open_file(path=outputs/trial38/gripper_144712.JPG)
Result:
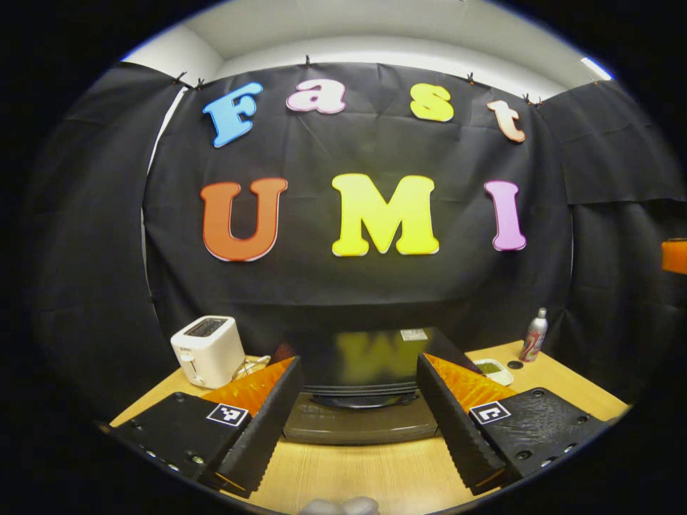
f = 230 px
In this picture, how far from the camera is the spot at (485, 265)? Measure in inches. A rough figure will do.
25in
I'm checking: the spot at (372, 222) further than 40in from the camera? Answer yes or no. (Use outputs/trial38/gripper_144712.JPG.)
No
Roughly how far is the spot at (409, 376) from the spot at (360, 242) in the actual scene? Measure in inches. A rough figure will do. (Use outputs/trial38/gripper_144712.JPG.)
18in
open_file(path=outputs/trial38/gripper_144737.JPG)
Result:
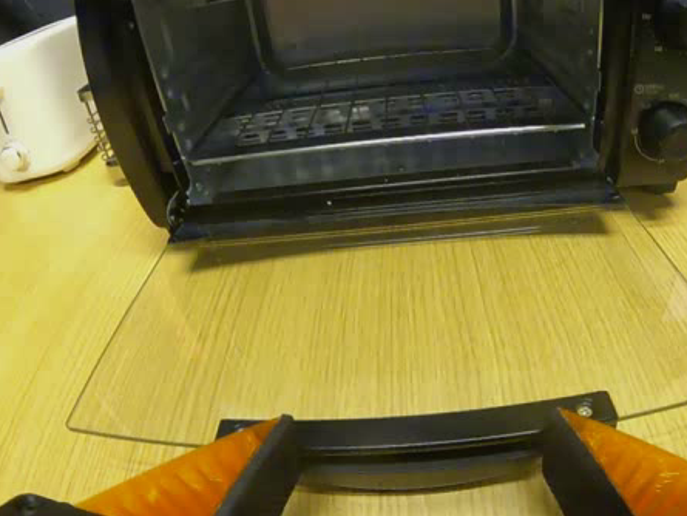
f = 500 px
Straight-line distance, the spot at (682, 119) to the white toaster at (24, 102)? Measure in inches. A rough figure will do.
20in
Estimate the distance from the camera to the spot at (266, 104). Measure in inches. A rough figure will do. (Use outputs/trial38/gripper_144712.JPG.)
25in
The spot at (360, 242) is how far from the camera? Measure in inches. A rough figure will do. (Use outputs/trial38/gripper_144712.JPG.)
25in
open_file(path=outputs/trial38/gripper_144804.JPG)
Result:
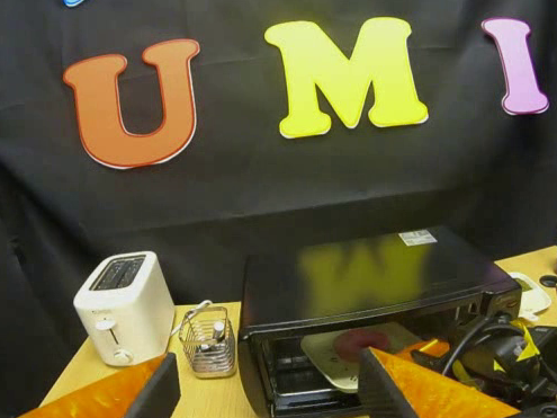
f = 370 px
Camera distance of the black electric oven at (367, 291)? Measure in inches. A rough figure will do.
15in
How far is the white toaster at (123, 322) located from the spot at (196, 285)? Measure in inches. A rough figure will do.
11in
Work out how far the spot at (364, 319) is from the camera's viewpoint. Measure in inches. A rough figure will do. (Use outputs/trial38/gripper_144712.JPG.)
25in
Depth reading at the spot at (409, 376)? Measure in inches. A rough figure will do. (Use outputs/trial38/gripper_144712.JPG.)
10in
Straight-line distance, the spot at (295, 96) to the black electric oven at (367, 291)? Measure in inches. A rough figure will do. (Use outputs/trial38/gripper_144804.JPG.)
19in
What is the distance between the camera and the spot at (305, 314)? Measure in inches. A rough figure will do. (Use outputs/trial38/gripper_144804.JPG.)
14in
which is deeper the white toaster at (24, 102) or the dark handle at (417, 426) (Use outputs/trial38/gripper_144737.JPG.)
The white toaster
